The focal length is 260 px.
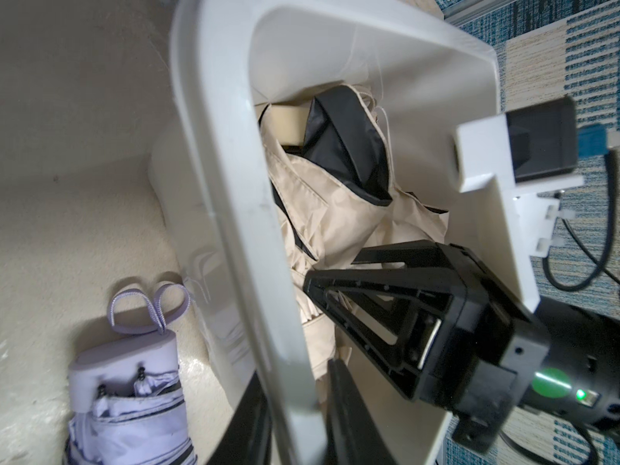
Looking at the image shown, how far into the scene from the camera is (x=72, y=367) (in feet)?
0.432

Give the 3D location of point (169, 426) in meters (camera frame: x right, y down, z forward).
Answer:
(-0.083, 0.107, 0.153)

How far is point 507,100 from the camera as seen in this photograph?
20.50 inches

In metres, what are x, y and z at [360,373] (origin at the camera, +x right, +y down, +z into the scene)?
(0.043, 0.112, 0.225)

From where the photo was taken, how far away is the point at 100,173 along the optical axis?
0.149 m

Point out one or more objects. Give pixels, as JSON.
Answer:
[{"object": "box", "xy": [217, 161]}]

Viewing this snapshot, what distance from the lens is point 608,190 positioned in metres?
0.413

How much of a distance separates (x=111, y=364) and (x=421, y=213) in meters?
0.233

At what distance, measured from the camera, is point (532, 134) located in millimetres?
119

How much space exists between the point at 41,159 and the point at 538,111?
0.800 ft

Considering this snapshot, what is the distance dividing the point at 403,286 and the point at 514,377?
0.185 ft

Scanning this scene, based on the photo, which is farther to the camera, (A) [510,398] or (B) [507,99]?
(B) [507,99]

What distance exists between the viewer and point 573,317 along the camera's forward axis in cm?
14.6

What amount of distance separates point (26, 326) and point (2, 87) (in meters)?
0.113

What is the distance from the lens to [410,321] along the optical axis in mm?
136

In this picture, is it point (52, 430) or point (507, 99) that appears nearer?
point (52, 430)

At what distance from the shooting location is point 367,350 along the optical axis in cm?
15.1

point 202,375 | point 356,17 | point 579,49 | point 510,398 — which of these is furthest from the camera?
point 579,49
